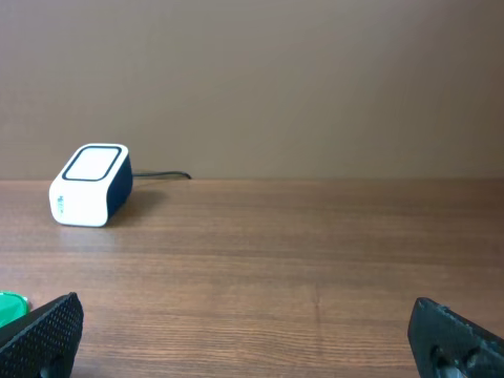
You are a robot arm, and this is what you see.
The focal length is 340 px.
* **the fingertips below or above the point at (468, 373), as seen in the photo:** above
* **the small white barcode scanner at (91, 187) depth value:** 479 millimetres
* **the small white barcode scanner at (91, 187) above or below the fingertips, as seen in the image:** above
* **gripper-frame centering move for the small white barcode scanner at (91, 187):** left 220 millimetres and down 127 millimetres
